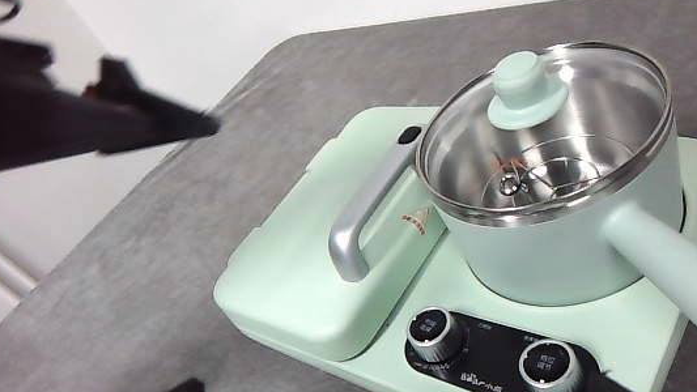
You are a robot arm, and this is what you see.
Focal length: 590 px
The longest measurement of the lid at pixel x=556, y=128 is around 0.154 m.
